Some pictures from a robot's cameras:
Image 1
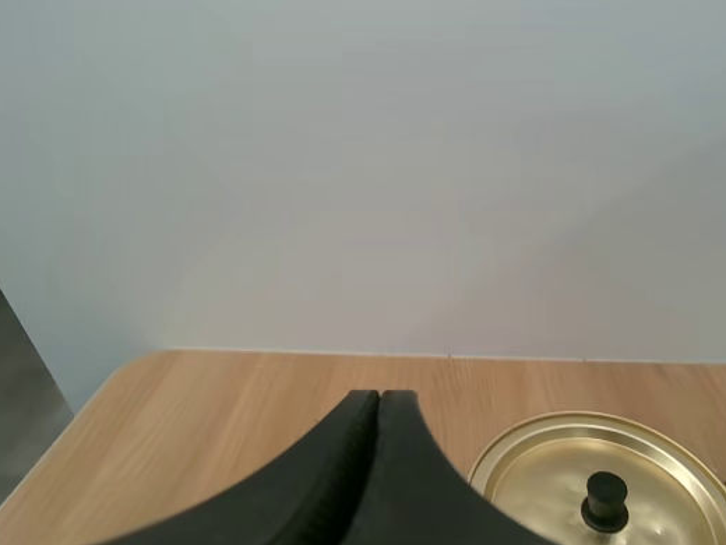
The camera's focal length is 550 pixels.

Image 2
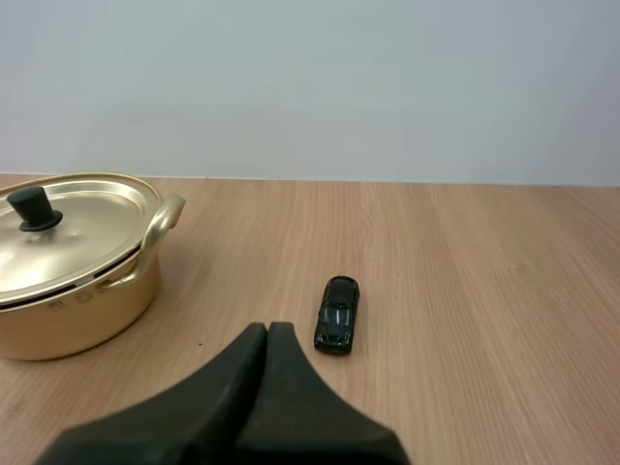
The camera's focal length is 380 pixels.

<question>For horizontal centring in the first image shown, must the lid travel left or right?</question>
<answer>left</answer>
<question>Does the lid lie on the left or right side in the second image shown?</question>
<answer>left</answer>
